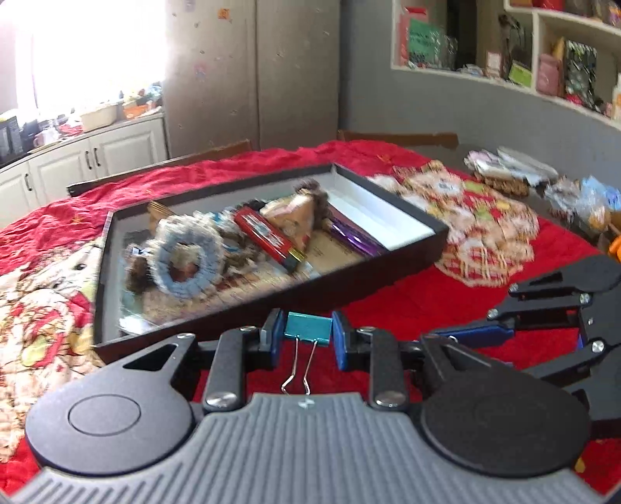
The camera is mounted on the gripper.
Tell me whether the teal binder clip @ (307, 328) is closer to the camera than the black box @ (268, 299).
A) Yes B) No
A) Yes
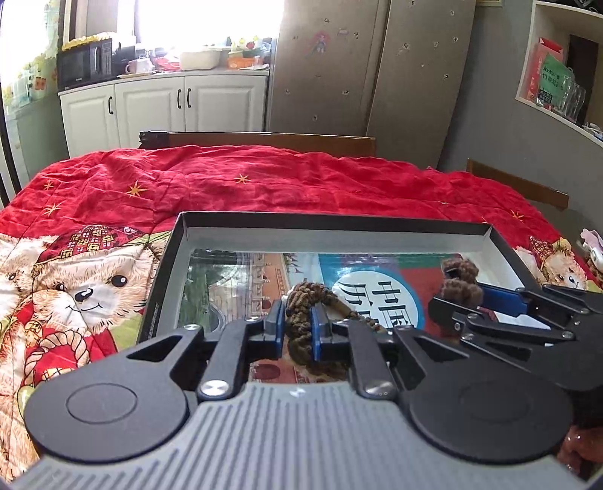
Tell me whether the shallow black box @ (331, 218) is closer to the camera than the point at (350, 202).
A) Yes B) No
A) Yes
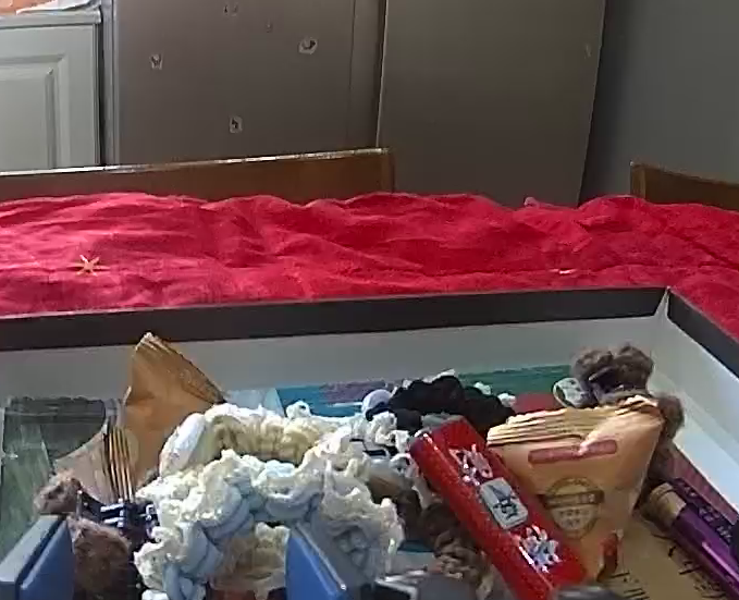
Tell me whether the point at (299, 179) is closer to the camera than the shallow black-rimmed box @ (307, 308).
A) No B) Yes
A) No
